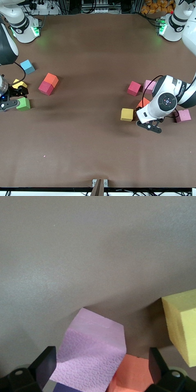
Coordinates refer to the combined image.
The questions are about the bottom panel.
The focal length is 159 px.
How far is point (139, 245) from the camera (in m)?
0.18
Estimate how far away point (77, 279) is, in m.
0.20
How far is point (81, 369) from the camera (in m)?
0.15
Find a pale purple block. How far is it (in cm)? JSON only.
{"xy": [91, 353], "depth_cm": 14.5}
